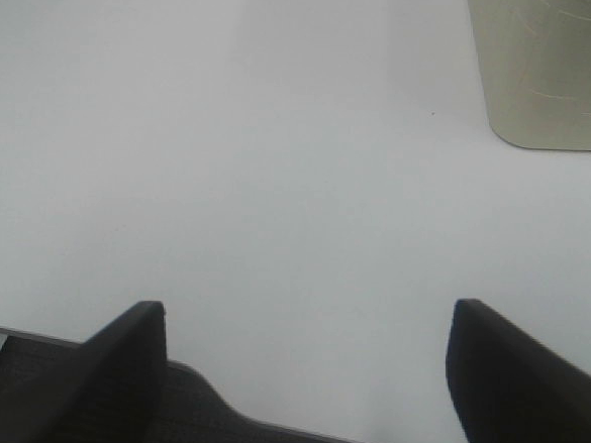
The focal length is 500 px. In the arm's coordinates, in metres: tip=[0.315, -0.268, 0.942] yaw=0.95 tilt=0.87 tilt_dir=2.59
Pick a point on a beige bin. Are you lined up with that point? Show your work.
Beige bin: pixel (549, 61)
Spot straight below the gripper: (326, 427)
Offset right in the picture ≈ 0.158 m
Offset up in the picture ≈ 0.220 m
Picture right, in the arm's axes = (cos(yaw), sin(yaw)) = (cos(0.95), sin(0.95)) = (0.582, 0.813)
Picture up, in the arm's axes = (-sin(yaw), cos(yaw)) = (-0.813, 0.582)
Move = offset right × picture right + offset up × picture up = 0.158 × (0.582, 0.813) + 0.220 × (-0.813, 0.582) = (-0.087, 0.256) m
New position = tip + move = (0.315, -0.268) + (-0.087, 0.256) = (0.228, -0.012) m
Distance to move = √((-0.087)² + 0.256²) = 0.270 m
Lined up (within 0.02 m)? 0.270 ≥ 0.02, so no
